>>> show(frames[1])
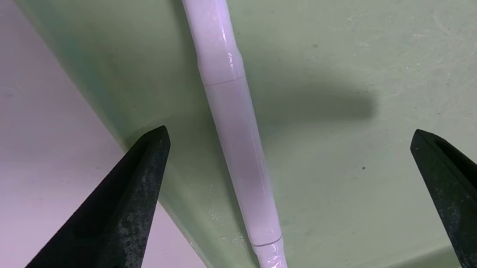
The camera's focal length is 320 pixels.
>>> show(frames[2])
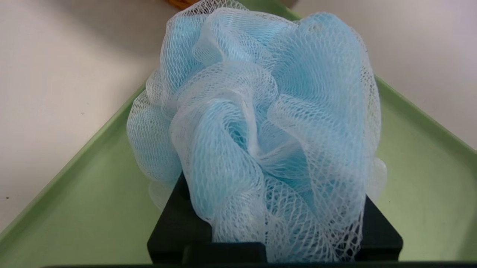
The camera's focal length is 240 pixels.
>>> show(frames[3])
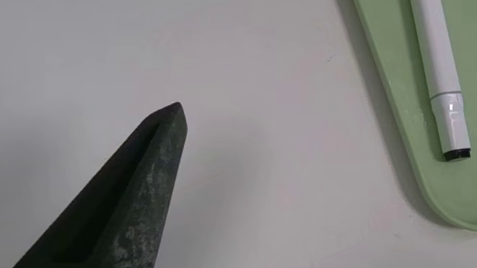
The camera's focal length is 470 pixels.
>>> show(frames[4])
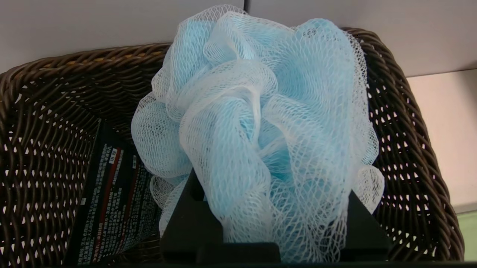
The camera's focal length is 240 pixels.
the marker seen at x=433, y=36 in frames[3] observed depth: 24.9 cm
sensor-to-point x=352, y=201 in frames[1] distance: 16.0 cm
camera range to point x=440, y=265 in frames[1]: 18.0 cm
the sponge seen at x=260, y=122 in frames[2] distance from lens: 8.8 cm
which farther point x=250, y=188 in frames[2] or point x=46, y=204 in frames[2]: Point x=46, y=204 in frames[2]
